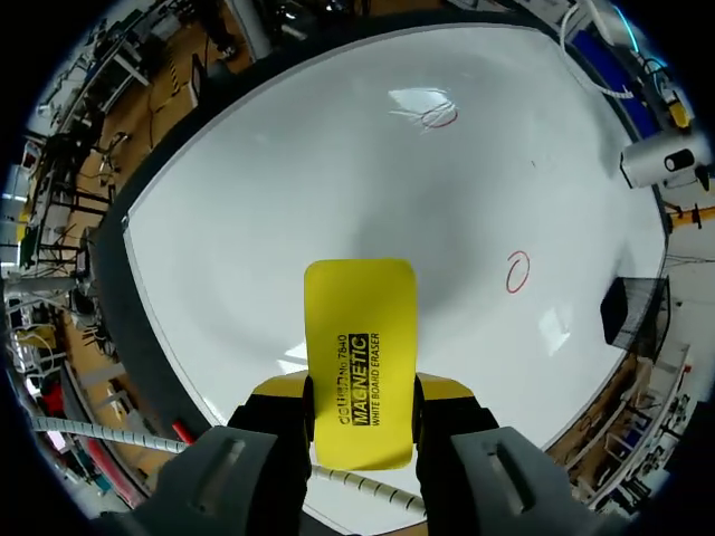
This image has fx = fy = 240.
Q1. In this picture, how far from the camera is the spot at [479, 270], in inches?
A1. About 7 inches

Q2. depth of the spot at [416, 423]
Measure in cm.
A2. About 8 centimetres

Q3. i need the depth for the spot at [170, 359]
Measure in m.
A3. About 0.19 metres

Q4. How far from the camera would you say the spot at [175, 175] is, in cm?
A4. About 19 centimetres

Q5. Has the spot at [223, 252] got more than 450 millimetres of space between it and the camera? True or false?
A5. False

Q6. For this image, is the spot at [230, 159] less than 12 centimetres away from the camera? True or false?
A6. False

